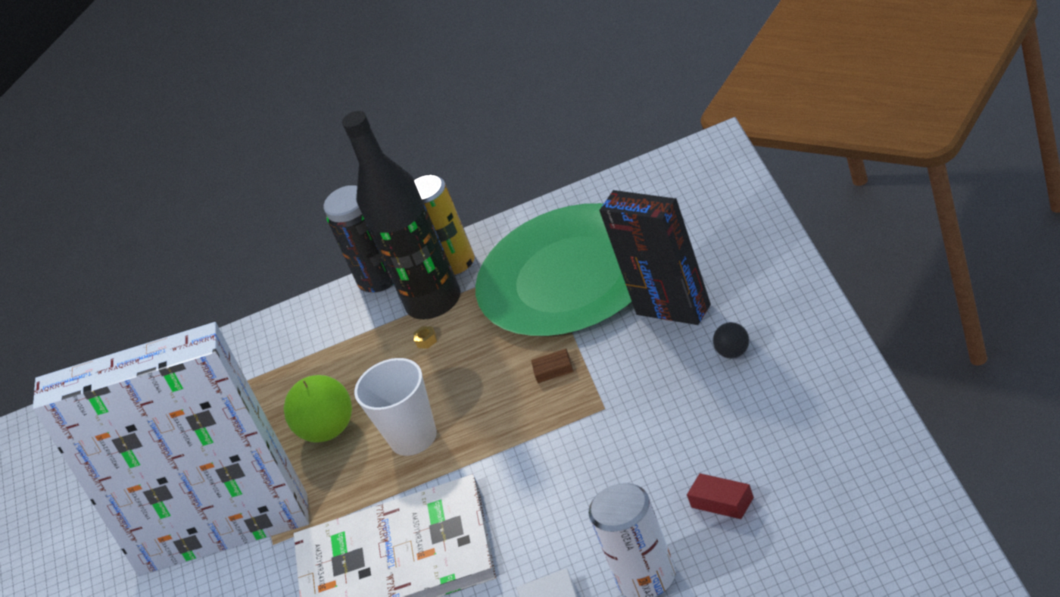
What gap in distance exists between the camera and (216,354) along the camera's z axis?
2382 mm

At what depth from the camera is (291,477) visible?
8.360ft

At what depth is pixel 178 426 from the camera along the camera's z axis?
2.442m

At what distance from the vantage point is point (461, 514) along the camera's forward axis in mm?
2479

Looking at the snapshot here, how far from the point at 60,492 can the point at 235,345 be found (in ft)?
0.972

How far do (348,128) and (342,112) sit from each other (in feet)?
6.809

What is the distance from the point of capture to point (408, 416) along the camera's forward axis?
8.370 ft

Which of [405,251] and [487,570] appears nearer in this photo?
[487,570]

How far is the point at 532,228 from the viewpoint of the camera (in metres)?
2.828

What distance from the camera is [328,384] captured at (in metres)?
2.631

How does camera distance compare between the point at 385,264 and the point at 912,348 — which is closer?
the point at 385,264

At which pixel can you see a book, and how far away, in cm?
(400, 547), 246.9 cm

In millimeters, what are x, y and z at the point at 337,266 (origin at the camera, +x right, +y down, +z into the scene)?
(-378, -63, 4277)

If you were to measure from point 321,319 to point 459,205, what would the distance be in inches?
58.55

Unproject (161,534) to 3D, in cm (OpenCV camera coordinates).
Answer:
(-43.0, 27.5, 254.6)

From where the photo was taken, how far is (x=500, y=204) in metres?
4.269

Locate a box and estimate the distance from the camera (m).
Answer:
(656, 256), 2.566 m

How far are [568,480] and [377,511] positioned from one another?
22.5cm

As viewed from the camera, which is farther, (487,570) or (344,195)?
(344,195)
